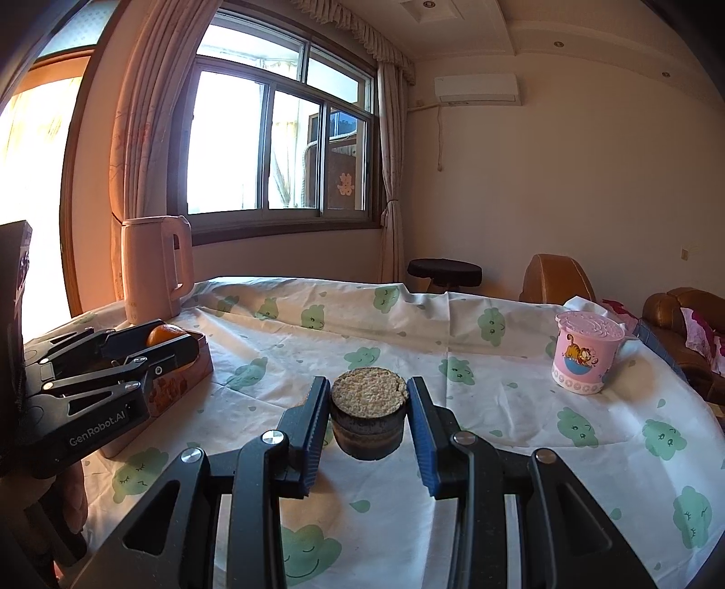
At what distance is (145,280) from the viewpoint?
41.7cm

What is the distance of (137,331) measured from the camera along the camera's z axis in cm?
14.7

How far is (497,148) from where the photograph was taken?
1912 mm

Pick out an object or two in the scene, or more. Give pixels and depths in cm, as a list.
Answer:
- tin (200, 367): 28.8 cm
- orange fruit (164, 335): 15.1 cm

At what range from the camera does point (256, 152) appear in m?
1.37

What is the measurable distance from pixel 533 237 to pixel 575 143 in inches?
38.37

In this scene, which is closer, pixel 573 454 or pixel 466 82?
pixel 573 454

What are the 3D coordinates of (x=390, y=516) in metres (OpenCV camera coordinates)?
(0.016, 0.136, 0.148)

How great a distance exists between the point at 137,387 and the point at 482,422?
0.27 meters

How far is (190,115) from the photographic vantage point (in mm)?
897

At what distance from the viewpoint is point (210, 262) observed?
1214mm

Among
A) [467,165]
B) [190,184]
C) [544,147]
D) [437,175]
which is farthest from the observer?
[437,175]

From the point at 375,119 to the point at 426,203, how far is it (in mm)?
929

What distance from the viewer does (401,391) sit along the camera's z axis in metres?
0.11

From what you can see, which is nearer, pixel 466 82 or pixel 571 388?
pixel 571 388

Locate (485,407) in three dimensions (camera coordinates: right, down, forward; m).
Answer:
(0.124, 0.099, 0.258)

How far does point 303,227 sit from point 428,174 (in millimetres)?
1395

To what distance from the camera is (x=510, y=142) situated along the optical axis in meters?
1.82
